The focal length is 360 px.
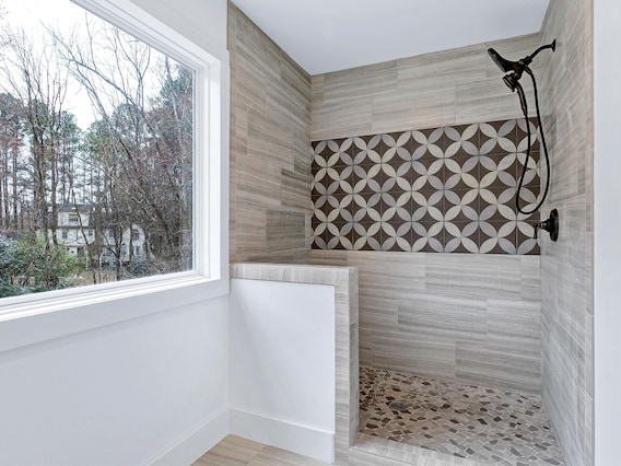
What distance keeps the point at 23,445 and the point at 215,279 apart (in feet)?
3.22

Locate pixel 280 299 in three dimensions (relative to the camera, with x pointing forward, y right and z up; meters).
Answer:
(1.89, -0.16, -0.35)

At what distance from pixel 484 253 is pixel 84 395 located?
2.38m

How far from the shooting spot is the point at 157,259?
1.78m

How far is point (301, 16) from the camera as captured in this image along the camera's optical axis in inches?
85.7

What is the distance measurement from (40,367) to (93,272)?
1.35ft

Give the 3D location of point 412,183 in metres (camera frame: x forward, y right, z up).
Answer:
(2.67, 0.76, 0.37)

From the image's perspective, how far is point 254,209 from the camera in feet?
7.46

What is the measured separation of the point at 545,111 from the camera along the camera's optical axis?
2149 mm

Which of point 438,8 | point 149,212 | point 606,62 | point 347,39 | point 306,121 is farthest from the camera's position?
point 306,121

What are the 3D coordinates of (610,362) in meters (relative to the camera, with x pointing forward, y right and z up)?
(1.17, 0.98, -0.42)

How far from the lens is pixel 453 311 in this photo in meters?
2.55

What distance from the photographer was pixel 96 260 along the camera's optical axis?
1.51m

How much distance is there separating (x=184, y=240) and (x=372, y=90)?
1.83m

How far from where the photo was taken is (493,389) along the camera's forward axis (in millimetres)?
2412

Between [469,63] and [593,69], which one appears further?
[469,63]

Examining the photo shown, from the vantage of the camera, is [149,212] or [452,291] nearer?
[149,212]

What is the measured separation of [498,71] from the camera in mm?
2414

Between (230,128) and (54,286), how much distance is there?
1169 mm

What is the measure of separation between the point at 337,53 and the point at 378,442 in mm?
2483

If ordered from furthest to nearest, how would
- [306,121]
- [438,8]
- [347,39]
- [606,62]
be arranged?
[306,121], [347,39], [438,8], [606,62]

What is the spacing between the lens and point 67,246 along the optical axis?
141 cm

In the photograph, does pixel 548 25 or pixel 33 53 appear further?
pixel 548 25
